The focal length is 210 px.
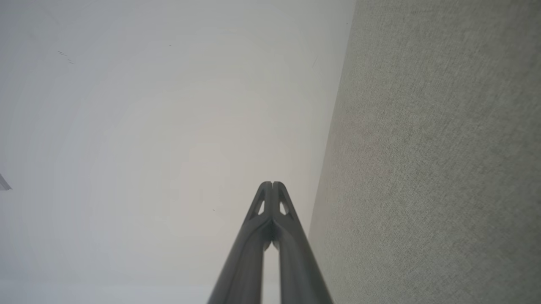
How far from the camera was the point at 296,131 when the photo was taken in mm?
572

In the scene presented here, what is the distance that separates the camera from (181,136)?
1.776 feet

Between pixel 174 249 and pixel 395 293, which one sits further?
pixel 174 249

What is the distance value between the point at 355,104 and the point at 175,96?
414 mm

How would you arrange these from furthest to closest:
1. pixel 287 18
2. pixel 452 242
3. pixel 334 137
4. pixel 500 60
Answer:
pixel 287 18 → pixel 334 137 → pixel 452 242 → pixel 500 60

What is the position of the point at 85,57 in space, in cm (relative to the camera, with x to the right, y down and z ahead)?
(-40.7, -20.9, 44.9)

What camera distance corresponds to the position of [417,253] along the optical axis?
0.166 m

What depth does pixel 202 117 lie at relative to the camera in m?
0.530

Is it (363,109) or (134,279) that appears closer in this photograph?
(363,109)

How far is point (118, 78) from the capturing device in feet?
1.558

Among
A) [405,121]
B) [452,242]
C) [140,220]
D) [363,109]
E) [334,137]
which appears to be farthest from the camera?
[140,220]

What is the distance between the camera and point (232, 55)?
0.488 metres

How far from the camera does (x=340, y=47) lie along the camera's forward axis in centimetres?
48.9

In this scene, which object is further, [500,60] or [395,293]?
[395,293]

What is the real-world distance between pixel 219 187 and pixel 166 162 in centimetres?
15.8

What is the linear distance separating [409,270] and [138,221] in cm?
69.9

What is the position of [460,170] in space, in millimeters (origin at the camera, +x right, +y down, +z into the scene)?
(120, 12, 129)

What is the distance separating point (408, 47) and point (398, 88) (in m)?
0.034

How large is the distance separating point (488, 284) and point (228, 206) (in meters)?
0.588

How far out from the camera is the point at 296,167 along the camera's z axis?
2.010 ft

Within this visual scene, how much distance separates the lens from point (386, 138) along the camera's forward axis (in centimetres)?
20.4

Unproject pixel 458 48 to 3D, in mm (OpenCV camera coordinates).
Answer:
(120, -66, 129)

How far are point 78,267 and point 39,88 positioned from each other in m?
0.593
